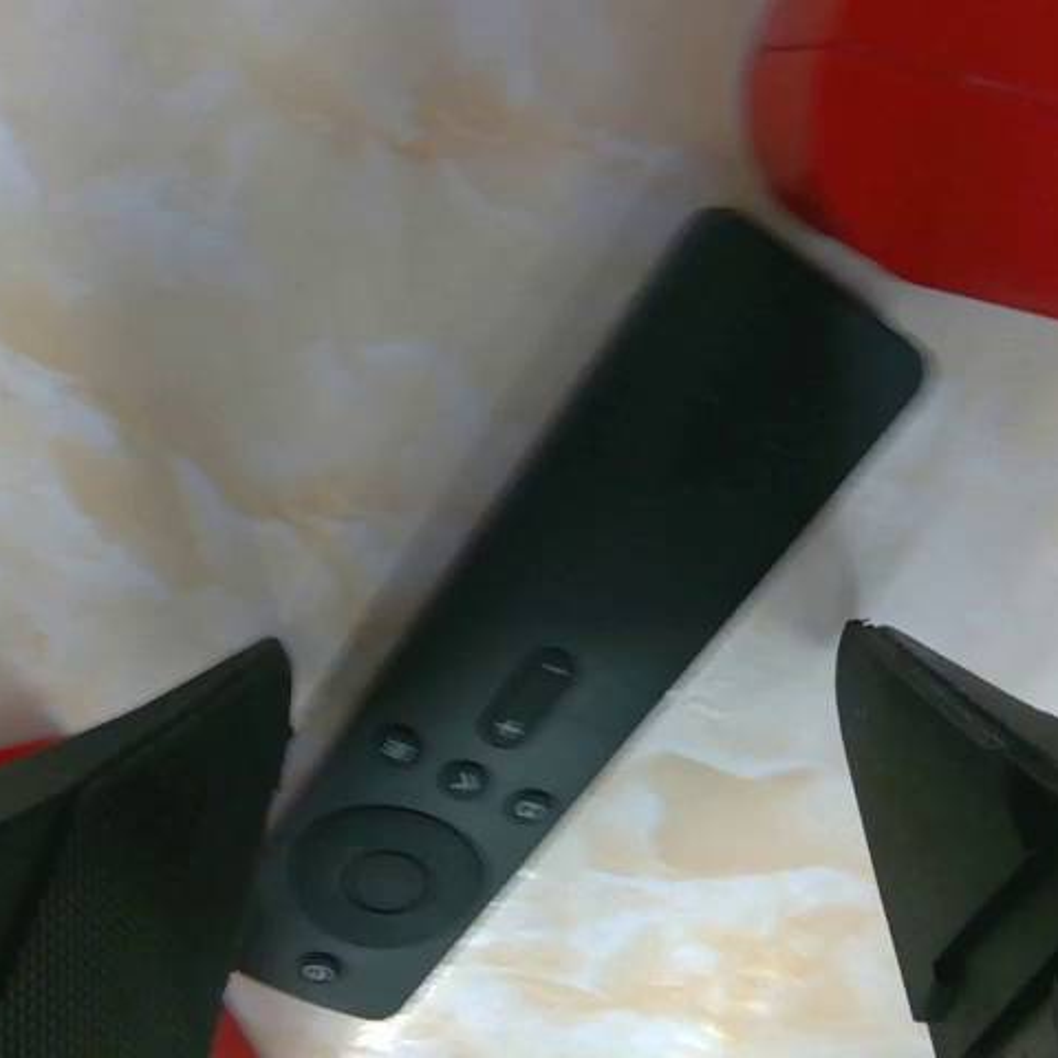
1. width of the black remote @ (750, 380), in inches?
1.5
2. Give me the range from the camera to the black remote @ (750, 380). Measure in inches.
4.9
